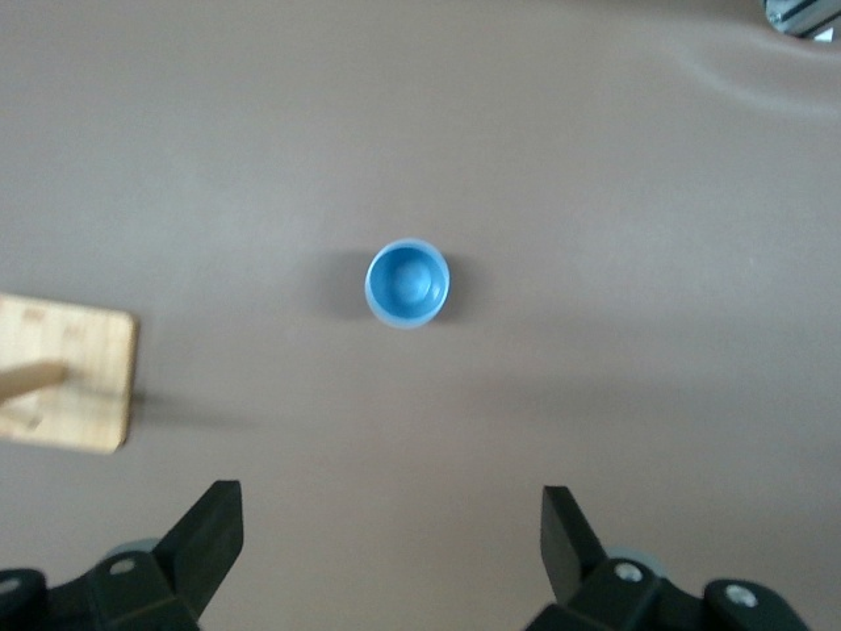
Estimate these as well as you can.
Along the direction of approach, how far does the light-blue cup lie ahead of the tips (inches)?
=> 16.5
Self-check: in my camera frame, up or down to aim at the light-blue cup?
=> up
